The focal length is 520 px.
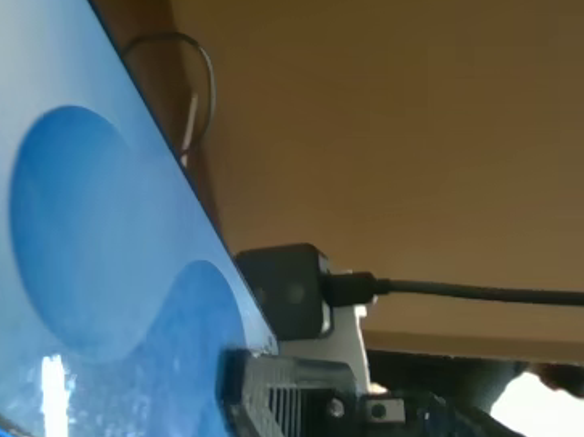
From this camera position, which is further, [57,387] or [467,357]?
[467,357]

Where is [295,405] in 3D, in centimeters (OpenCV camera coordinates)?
(0.1, 5.9, 16.2)

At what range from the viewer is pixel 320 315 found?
0.742ft

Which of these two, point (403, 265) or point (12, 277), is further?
point (403, 265)

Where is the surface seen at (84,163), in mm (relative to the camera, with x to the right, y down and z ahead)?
(-36, -9, 87)

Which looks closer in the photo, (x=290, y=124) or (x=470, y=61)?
(x=470, y=61)

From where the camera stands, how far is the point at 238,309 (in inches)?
6.12

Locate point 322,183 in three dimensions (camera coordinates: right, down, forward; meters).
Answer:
(0.045, -0.053, 0.822)

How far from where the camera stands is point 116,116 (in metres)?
0.097

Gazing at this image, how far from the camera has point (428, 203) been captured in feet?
2.613

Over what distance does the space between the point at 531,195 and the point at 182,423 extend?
739 mm

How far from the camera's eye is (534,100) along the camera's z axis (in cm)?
70.7

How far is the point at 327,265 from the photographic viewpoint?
0.243 meters

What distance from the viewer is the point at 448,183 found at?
0.777 metres

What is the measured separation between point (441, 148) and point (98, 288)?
720mm

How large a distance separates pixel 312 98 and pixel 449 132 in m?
0.197

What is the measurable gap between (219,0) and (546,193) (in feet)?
1.745

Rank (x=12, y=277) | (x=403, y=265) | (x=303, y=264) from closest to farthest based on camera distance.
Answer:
1. (x=12, y=277)
2. (x=303, y=264)
3. (x=403, y=265)

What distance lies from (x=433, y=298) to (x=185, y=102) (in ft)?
1.647

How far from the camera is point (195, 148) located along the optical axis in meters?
0.817

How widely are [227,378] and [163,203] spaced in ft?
0.184

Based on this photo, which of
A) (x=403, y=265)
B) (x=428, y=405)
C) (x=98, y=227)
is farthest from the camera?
(x=403, y=265)

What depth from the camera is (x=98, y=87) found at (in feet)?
0.302
